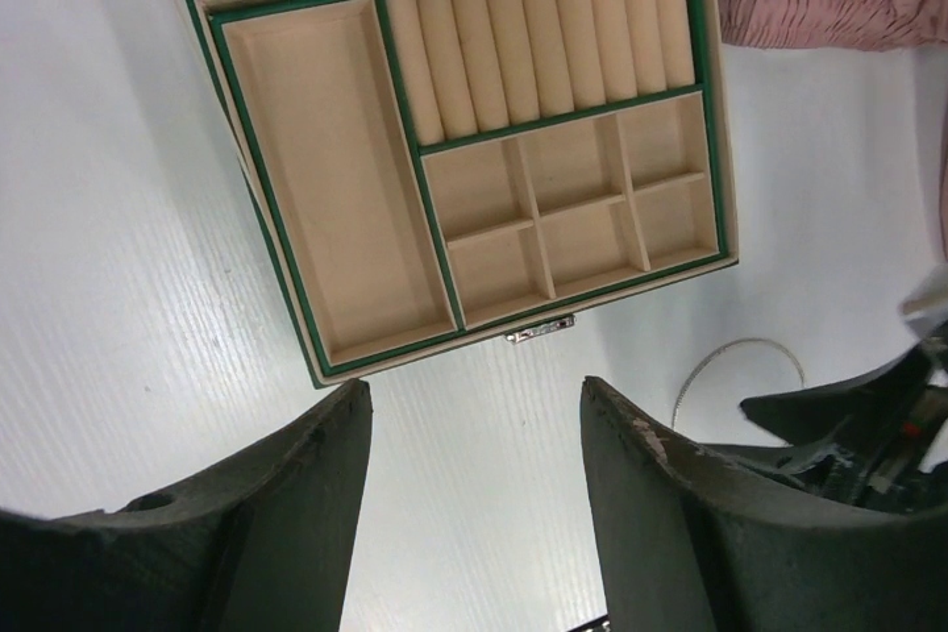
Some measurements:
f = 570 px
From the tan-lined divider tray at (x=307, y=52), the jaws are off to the right as seen in the photo.
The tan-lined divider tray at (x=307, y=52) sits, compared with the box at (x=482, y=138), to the left in the photo.
